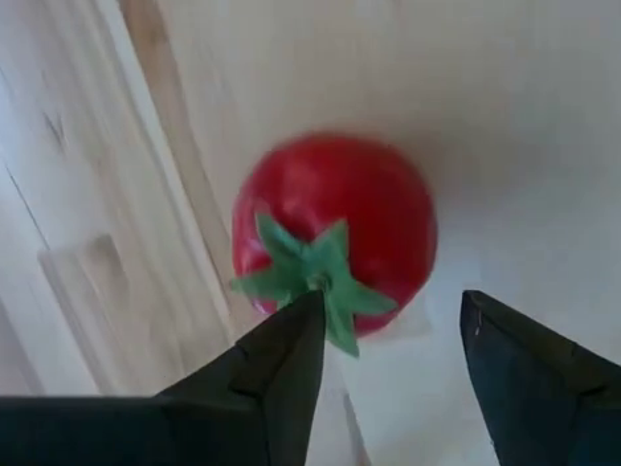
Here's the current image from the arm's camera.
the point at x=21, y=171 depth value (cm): 20.8
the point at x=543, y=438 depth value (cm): 6.5
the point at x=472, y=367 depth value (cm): 9.4
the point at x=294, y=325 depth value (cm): 8.3
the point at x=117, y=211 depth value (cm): 20.1
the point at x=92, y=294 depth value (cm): 21.7
